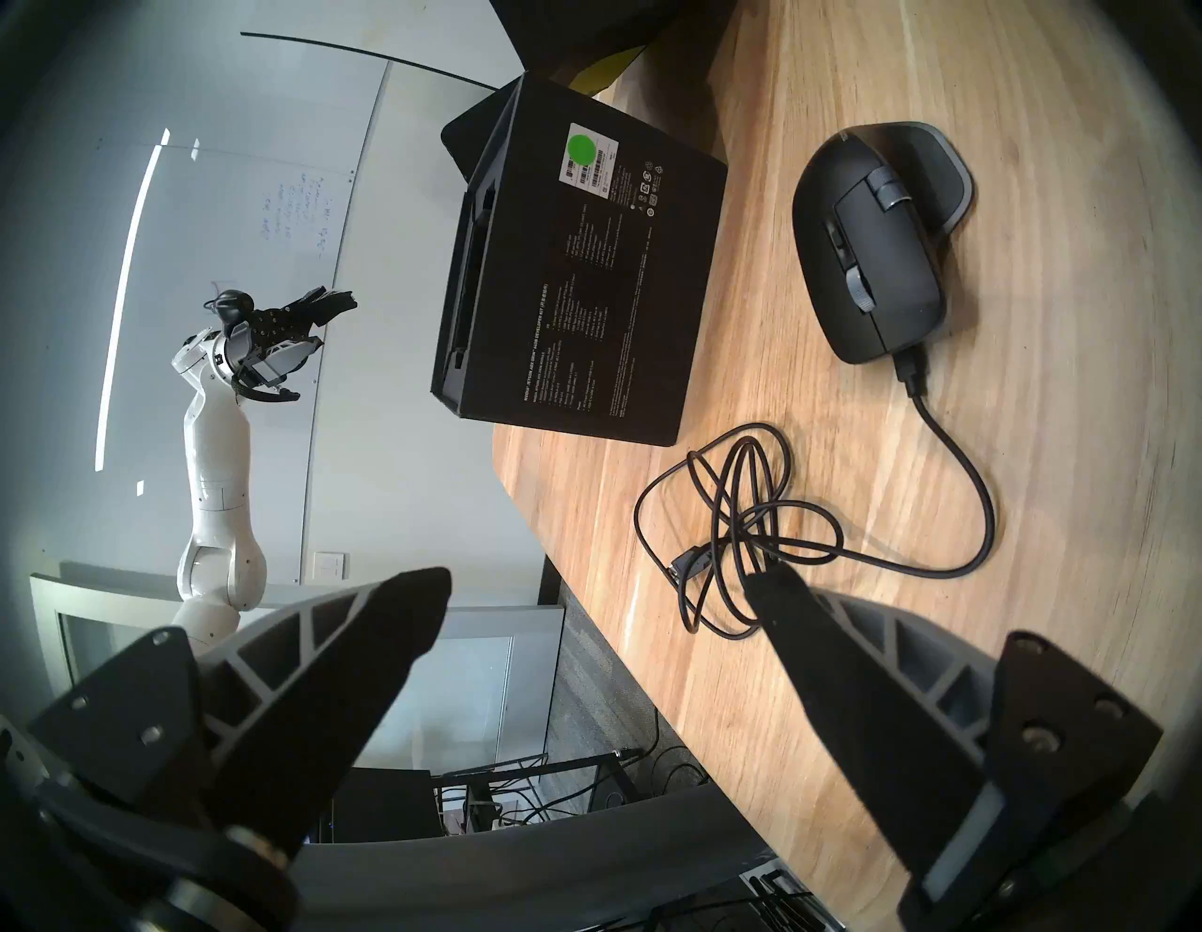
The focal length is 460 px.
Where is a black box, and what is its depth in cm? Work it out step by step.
Position in the image: (582, 257)
Edge pixels: (549, 429), (611, 107)
Apparent span = sqrt((611 - 549)^2 + (429 - 107)^2) = 328 px
Physical span ≈ 20.7 cm
Distance from the camera = focal length * physical span / apparent span = 460 * 20.7 / 328 = 29.0 cm
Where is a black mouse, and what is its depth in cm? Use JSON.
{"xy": [861, 231], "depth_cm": 16.6}
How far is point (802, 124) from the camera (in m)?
0.246
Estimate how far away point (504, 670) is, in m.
2.275
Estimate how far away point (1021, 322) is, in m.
0.141
